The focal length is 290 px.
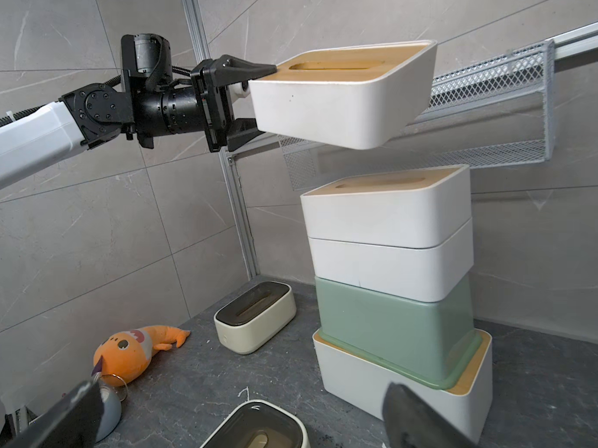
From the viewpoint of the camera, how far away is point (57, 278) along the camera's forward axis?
0.60 metres

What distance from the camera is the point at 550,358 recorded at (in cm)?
51.6

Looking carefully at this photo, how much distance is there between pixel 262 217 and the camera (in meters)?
0.97

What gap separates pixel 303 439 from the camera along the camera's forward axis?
343mm

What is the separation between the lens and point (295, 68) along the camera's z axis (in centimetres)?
36.0

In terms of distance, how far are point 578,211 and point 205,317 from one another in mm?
775

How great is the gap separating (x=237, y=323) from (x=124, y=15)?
80.5 cm

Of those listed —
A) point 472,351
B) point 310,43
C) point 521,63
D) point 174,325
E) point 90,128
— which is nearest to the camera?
point 90,128

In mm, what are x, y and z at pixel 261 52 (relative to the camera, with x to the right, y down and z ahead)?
(-105, -425, 775)

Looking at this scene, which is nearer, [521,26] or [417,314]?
[417,314]

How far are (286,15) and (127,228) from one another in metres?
0.64

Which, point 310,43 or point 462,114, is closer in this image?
point 462,114

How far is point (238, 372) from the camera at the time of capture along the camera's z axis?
563 millimetres

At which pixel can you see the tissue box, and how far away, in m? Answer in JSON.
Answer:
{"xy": [341, 100], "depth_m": 0.275}

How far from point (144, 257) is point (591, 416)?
2.839 ft

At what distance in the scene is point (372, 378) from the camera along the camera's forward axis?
1.362 feet

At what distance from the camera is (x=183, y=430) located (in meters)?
0.45

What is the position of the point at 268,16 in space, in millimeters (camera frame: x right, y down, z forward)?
(-83, -483, 734)
